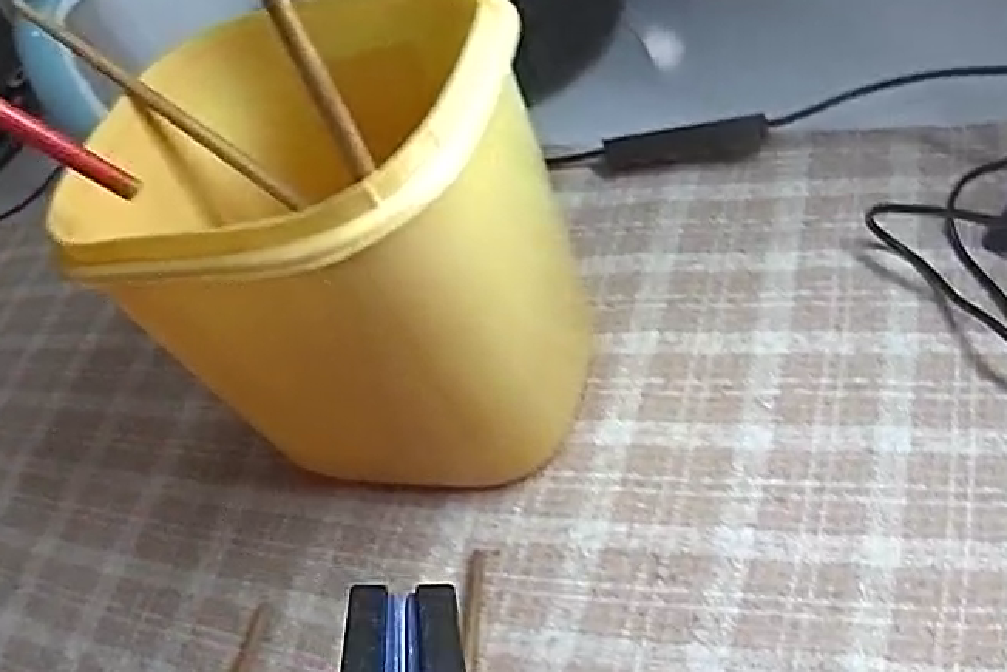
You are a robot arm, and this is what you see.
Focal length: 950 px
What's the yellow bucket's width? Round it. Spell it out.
thirteen centimetres
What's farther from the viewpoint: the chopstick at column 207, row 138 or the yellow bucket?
the chopstick
